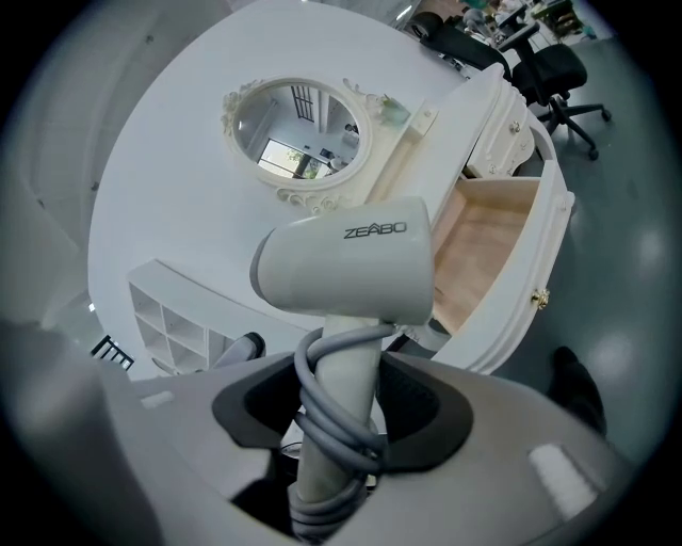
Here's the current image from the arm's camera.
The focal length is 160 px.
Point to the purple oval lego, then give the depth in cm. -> Can't see any purple oval lego.
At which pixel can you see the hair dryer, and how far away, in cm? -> column 346, row 272, 8.3 centimeters
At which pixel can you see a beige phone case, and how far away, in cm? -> No beige phone case in this image.
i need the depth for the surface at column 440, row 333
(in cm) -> 47.5
